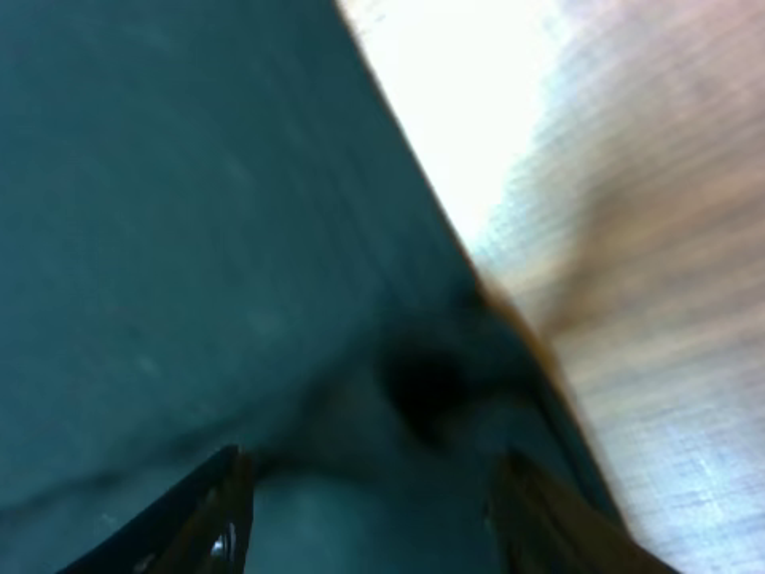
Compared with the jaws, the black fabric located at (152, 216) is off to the left.
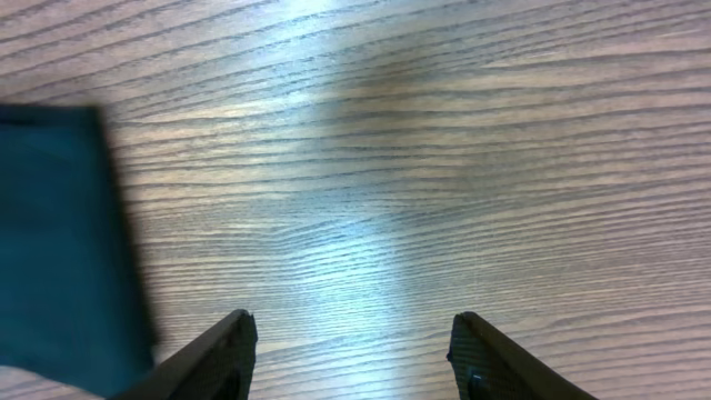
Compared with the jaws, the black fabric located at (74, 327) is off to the left.
